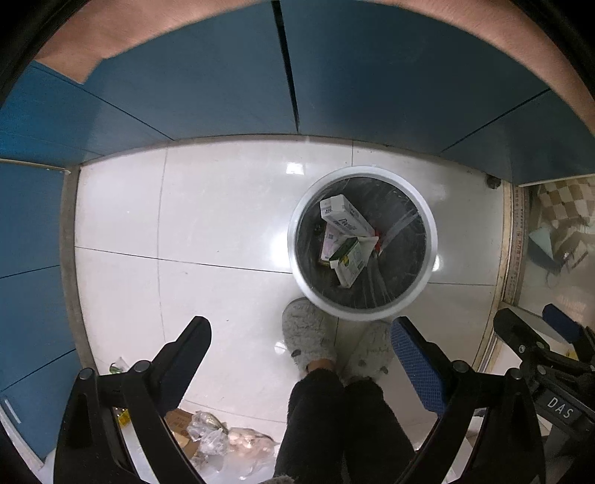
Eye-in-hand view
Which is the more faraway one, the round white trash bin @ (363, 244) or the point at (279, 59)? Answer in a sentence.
The round white trash bin @ (363, 244) is the more distant one.
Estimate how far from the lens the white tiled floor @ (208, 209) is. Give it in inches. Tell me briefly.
24.3 inches or so.
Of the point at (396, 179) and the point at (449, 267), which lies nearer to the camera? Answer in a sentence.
The closer one is the point at (396, 179).
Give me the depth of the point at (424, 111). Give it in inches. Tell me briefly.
About 11.3 inches.
